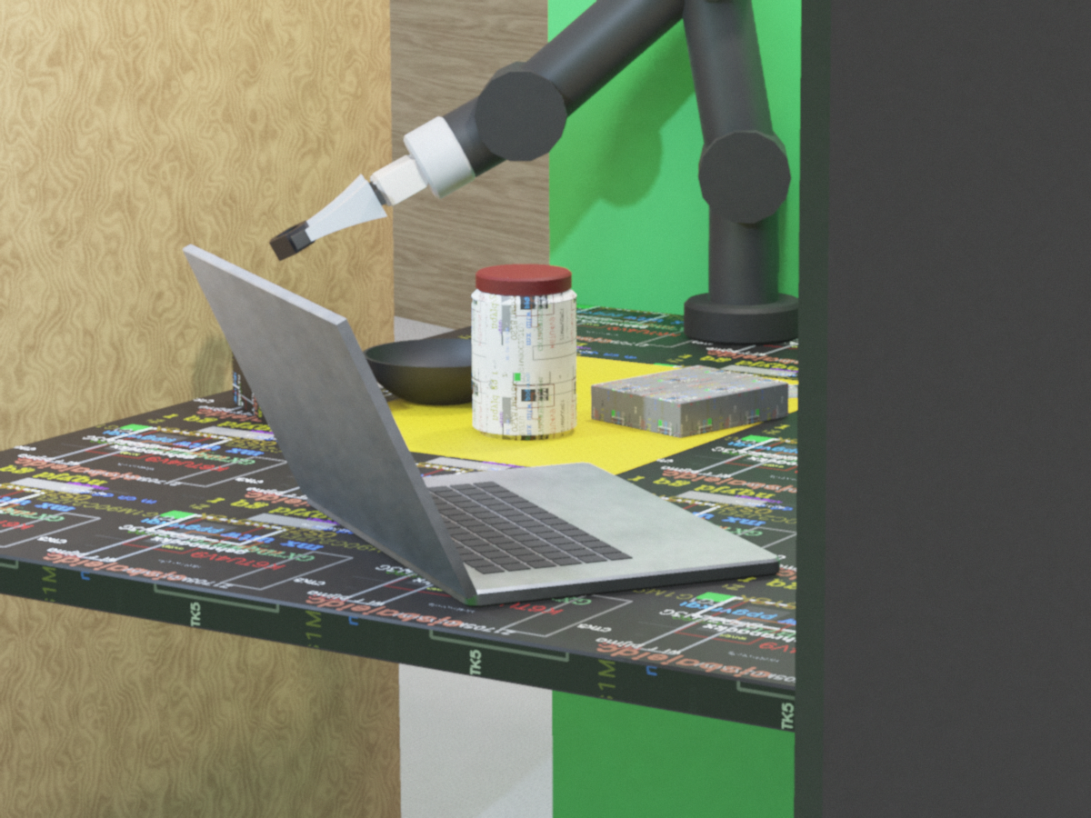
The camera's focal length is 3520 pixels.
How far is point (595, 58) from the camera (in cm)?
328.5
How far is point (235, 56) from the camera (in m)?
3.391
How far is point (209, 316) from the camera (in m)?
3.400
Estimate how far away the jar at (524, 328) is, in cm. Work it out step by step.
True size ≈ 14.6 cm
Edge pixels: (524, 264), (524, 440)
Apparent size = 440 - 264 = 176 px
Distance from the camera = focal length × true size / apparent size = 3520 × 14.6 / 176 = 292.0 cm
